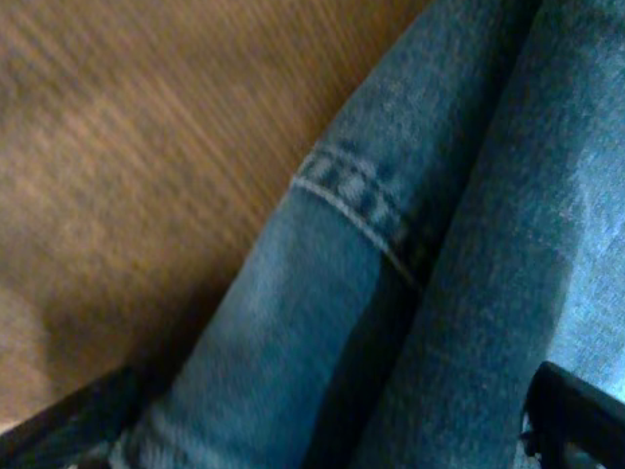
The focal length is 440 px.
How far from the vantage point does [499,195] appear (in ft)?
0.273

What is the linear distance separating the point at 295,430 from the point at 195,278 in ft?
0.137

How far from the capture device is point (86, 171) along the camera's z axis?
87mm

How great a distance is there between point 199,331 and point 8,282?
40 millimetres

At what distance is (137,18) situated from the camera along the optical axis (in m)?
0.086

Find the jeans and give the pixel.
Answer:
(445, 246)

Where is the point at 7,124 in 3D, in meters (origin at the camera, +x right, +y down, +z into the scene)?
(-0.054, -0.019, 0.080)

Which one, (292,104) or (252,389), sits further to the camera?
(292,104)

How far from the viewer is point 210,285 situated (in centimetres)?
10.6

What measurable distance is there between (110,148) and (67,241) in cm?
2.0

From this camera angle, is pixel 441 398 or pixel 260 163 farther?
pixel 260 163

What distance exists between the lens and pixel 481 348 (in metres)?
0.077

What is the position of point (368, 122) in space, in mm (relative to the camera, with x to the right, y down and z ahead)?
(12, -24, 92)

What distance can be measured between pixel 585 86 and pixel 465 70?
2.5 centimetres

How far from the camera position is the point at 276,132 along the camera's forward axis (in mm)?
105

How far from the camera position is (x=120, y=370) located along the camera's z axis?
92mm

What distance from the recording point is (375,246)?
0.288 feet

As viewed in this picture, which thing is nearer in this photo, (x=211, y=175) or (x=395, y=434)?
(x=395, y=434)
